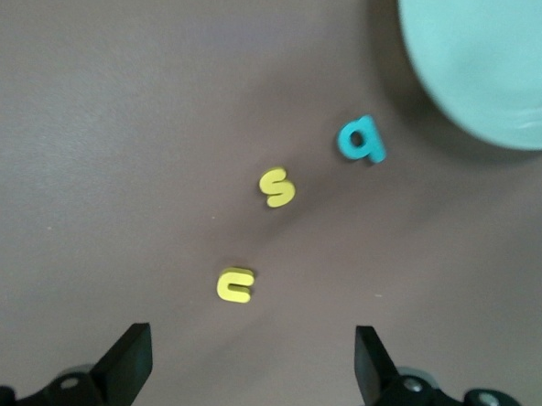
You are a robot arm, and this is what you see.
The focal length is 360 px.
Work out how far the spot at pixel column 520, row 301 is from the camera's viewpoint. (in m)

0.281 metres

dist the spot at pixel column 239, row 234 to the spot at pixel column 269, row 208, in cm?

2.8 centimetres

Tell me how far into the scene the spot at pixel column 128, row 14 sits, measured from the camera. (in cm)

20.3 centimetres

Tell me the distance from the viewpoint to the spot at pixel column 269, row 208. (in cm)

24.3 centimetres

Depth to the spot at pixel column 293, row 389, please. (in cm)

29.2 centimetres

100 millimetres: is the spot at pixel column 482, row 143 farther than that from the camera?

yes

